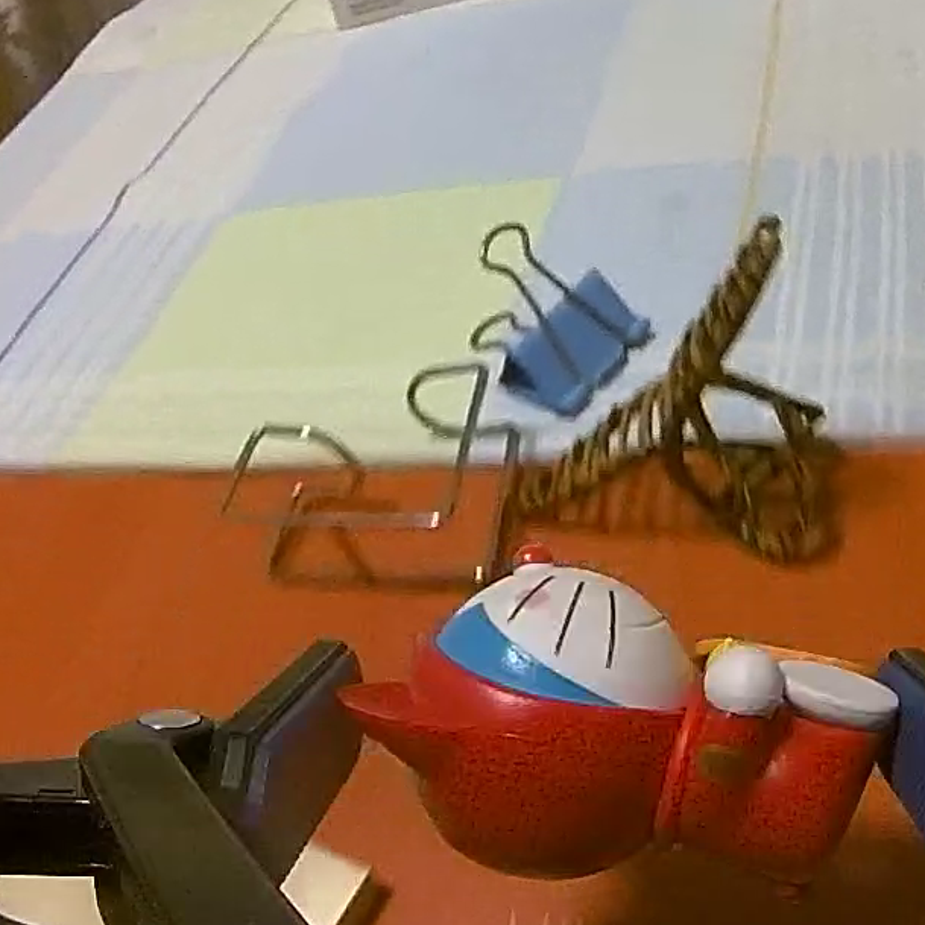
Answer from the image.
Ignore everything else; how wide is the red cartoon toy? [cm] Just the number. 3.5
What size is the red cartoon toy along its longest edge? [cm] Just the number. 5.4
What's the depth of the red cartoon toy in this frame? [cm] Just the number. 12.3
